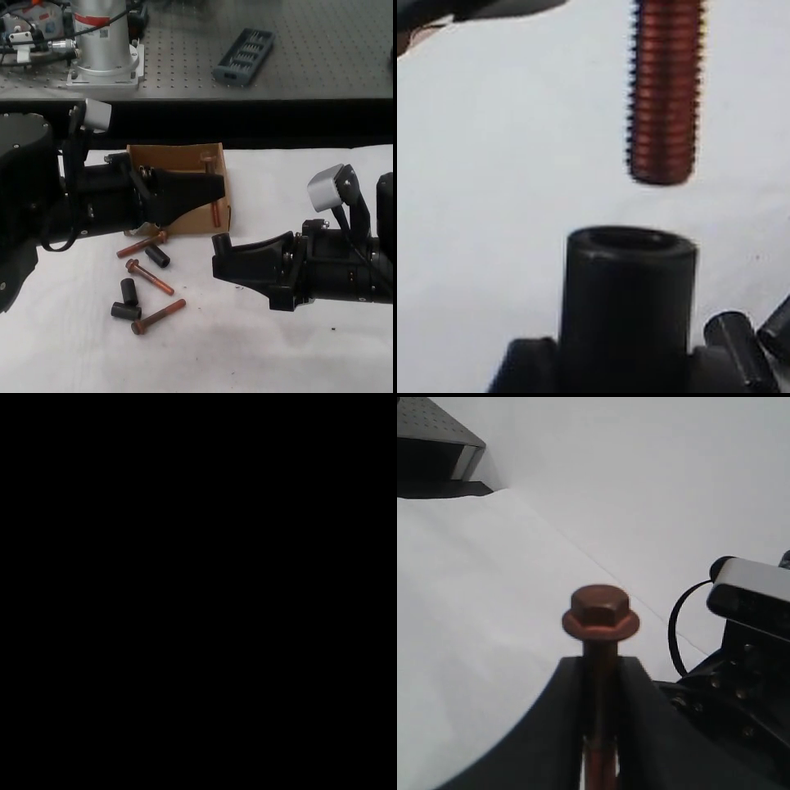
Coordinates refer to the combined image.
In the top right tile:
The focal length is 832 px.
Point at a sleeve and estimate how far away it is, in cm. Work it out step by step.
Position in the image: (626, 359)
Edge pixels: (559, 360), (686, 371)
Apparent span = sqrt((686 - 559)^2 + (371 - 360)^2) = 127 px
True span ≈ 1.7 cm
Distance from the camera = focal length * true span / apparent span = 832 * 1.7 / 127 = 11.1 cm
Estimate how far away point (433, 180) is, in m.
0.49
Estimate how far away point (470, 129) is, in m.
0.52
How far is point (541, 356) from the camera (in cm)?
11.4
